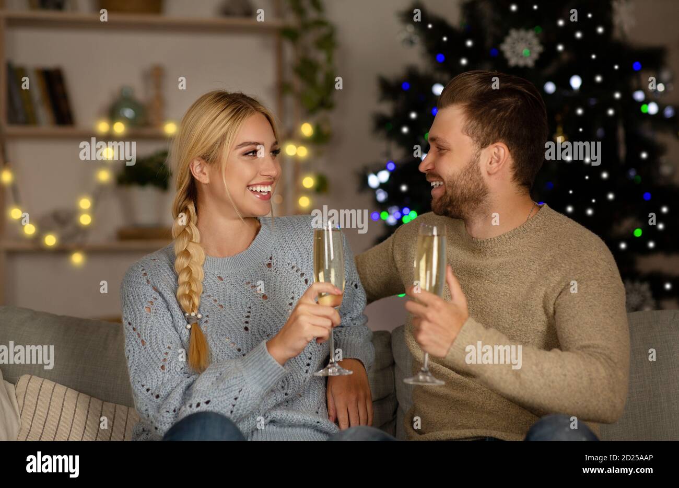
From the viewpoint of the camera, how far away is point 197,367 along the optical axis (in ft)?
5.17

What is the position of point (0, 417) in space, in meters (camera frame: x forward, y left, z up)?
(1.76, 0.81, -0.42)

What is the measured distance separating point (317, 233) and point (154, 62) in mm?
2869

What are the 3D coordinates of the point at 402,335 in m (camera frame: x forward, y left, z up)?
(2.02, -0.17, -0.25)

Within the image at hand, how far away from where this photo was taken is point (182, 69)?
12.8 feet

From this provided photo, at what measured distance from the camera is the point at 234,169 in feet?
5.61

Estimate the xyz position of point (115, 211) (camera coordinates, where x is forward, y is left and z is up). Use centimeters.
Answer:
(392, 120, 17)

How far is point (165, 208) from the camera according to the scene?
12.8 feet

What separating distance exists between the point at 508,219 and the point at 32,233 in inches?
113

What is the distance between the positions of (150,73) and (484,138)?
105 inches

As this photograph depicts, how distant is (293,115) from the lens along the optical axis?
4.04 meters

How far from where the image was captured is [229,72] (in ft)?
13.0

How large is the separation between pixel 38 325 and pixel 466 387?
3.84 feet

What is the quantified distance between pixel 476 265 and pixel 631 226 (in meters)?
1.69

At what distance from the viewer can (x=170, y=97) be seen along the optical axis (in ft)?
12.9

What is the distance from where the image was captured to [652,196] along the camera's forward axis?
9.94ft

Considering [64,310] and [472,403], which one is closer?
[472,403]

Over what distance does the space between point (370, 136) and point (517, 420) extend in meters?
2.68

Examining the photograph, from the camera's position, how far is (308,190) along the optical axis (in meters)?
3.96

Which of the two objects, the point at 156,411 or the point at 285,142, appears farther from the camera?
the point at 285,142
